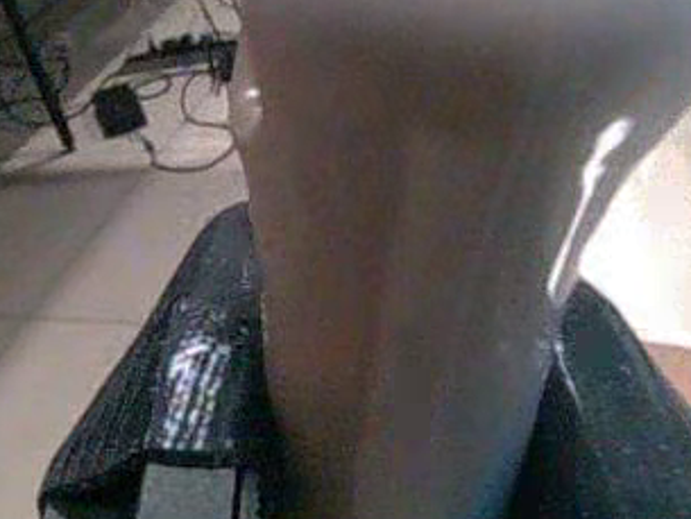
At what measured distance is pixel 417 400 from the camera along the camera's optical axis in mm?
59

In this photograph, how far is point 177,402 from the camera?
0.06 meters

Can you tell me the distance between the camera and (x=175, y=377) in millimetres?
64

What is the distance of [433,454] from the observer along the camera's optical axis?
62 millimetres

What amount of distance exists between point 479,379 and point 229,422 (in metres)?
0.02

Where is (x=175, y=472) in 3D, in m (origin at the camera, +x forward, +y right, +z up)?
(0.060, -0.011, -0.014)

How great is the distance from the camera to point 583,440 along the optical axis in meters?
0.06

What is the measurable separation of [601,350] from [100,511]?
37 millimetres

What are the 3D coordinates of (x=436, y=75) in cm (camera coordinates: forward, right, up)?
(5.7, 0.6, 1.1)

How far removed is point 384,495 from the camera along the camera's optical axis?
2.59 inches

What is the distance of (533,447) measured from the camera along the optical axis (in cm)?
6.7

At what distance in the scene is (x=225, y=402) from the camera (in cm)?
6.4

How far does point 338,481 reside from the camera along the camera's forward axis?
0.07 meters

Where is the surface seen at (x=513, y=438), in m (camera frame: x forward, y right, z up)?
(0.064, 0.011, -0.012)
